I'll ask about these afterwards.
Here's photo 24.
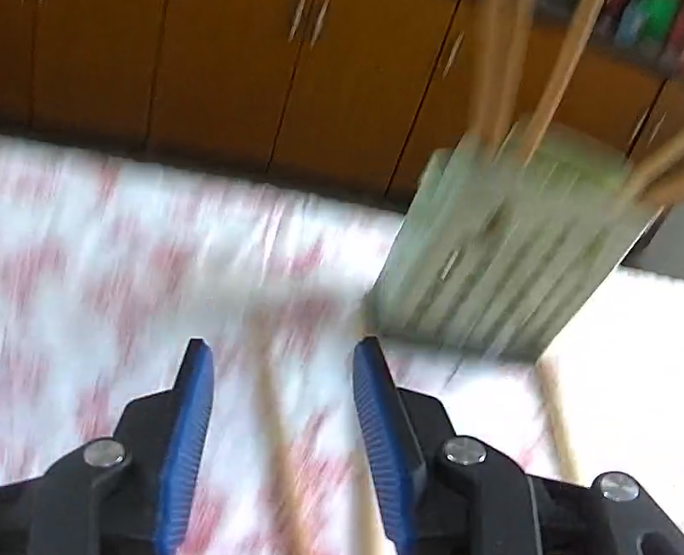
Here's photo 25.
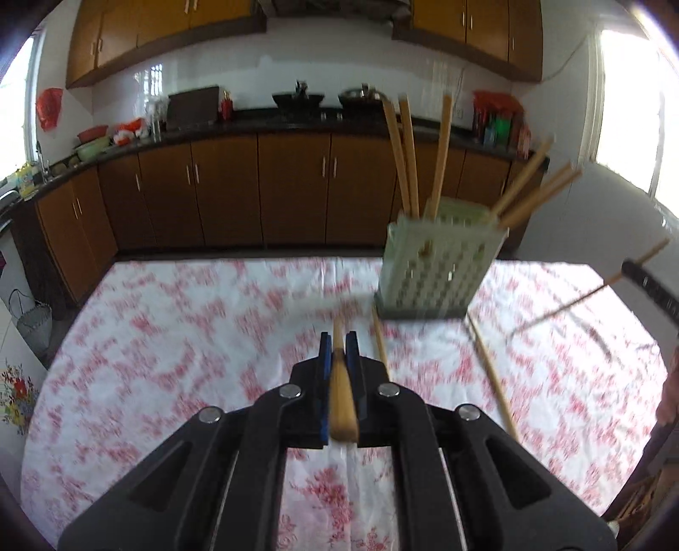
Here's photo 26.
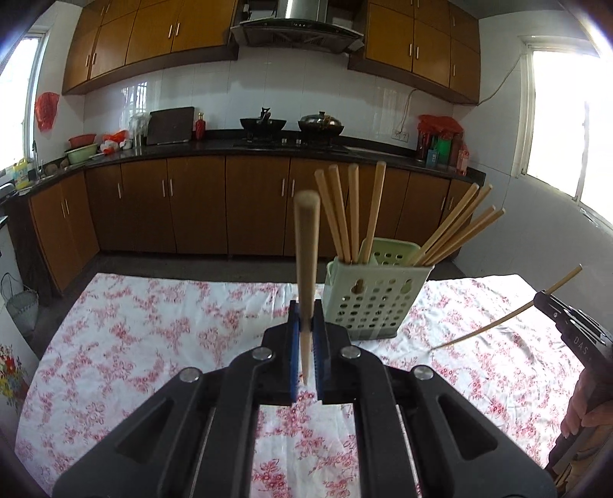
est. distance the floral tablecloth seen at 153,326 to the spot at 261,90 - 1.82 meters.
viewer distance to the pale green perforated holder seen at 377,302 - 0.30 meters.
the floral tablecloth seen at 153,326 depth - 0.30 meters.
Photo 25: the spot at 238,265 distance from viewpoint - 0.39 meters.
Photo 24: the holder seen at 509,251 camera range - 0.28 meters.
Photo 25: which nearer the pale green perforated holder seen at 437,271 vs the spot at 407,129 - The spot at 407,129.
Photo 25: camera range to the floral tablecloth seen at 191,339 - 0.27 meters.
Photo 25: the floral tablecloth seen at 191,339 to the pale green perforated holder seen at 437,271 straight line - 0.30 meters.
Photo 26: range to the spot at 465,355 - 0.30 meters.
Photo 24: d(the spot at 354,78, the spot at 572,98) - 0.70 meters.
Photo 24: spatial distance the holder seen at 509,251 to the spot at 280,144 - 1.29 meters.
